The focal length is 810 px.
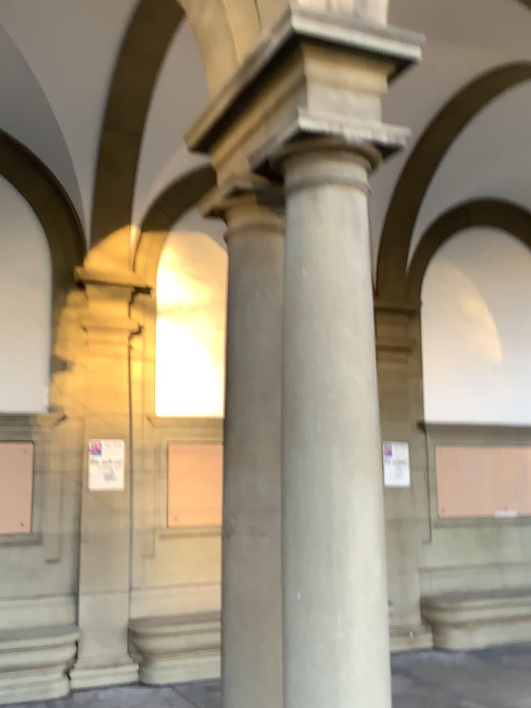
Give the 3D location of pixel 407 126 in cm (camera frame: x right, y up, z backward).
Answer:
(60, 96, -342)

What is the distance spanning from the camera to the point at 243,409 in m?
3.74

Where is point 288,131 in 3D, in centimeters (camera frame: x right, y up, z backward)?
(9, 90, -326)

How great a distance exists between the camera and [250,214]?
12.6 ft

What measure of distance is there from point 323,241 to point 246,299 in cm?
70

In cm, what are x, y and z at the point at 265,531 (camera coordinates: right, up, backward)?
(0, -79, -358)

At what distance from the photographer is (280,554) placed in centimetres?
334

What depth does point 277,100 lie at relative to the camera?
3407 millimetres

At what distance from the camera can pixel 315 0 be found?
11.0 ft

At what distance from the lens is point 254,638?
3.56 m

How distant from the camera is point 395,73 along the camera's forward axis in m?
3.38

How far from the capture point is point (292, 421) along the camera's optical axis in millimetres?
3160

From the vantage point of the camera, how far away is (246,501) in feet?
12.0

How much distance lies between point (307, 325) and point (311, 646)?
1.21 metres
